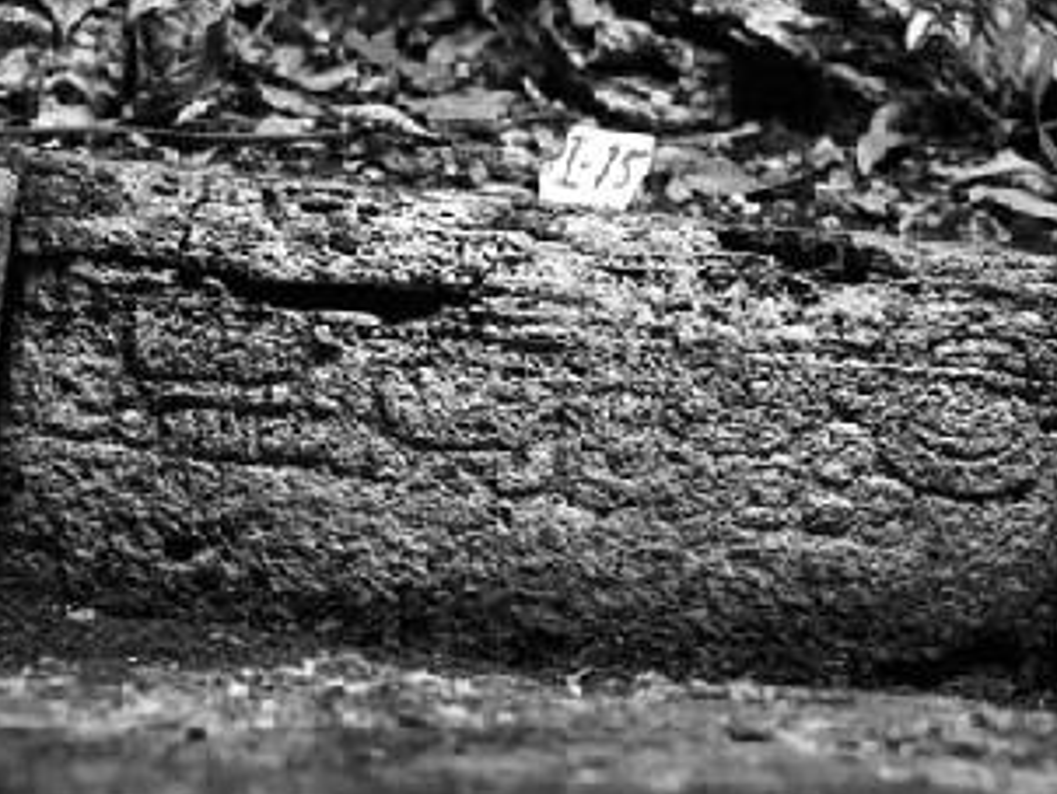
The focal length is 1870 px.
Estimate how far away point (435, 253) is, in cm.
91.2
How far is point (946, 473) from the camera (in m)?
0.914
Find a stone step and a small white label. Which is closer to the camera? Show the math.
Stone step: pixel (467, 414), depth ≈ 90.8 cm
Small white label: pixel (600, 169), depth ≈ 101.1 cm
Depths: 90.8 < 101.1
Closer to the camera: stone step
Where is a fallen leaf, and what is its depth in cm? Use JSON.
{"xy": [1020, 204], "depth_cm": 103.6}
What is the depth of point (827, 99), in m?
1.079
